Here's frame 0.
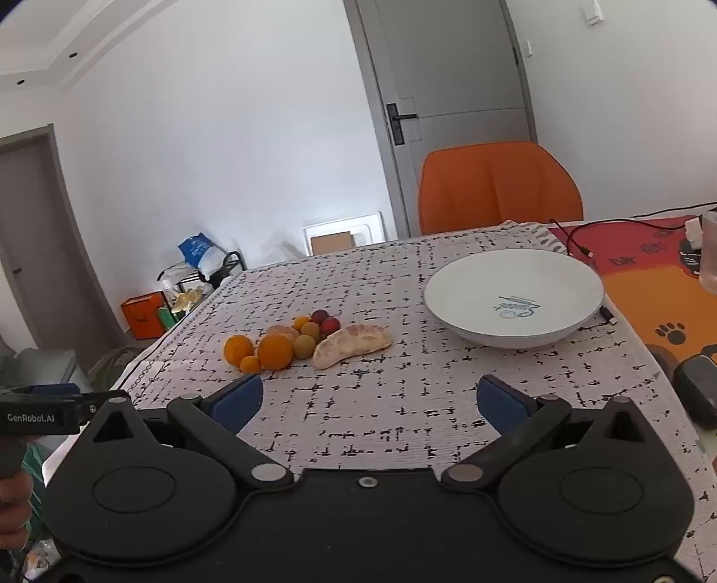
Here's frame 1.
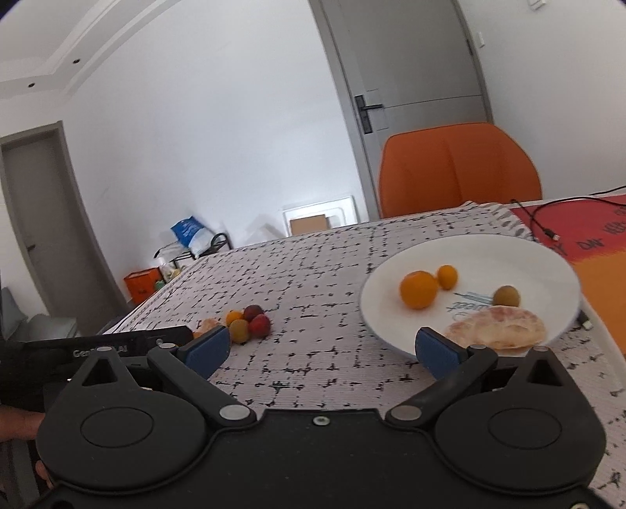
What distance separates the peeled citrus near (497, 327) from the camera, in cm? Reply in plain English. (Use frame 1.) Relative to the camera, the peeled citrus near (497, 327) sits at a depth of 18.9 cm.
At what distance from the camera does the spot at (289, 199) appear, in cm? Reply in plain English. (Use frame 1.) The spot at (289, 199) has a depth from the camera of 182.8 cm.
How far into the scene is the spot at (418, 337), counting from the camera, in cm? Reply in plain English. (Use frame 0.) Along the camera's viewing axis, the spot at (418, 337) is 35.7 cm out.
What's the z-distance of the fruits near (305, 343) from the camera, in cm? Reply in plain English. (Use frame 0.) The range from the camera to the fruits near (305, 343) is 36.7 cm.
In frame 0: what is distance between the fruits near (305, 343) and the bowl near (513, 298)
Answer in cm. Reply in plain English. Between the fruits near (305, 343) and the bowl near (513, 298), the distance is 24.9 cm.
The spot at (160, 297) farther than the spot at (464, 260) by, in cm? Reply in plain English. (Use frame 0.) The additional distance from the camera to the spot at (160, 297), beyond the spot at (464, 260), is 165.4 cm.
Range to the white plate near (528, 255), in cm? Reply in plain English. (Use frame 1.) Measured from the camera, the white plate near (528, 255) is 24.5 cm away.
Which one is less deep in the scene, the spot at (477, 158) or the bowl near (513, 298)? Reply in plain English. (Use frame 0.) From the camera's viewpoint, the closer of the spot at (477, 158) and the bowl near (513, 298) is the bowl near (513, 298).
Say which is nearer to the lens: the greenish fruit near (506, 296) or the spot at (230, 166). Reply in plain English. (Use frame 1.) Weighing the greenish fruit near (506, 296) against the spot at (230, 166) for camera distance, the nearer is the greenish fruit near (506, 296).
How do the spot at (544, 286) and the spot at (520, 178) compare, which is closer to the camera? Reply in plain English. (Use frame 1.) Comparing how far the spot at (544, 286) and the spot at (520, 178) are from the camera, the nearer is the spot at (544, 286).
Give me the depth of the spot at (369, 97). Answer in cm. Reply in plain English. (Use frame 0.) The depth of the spot at (369, 97) is 153.5 cm.
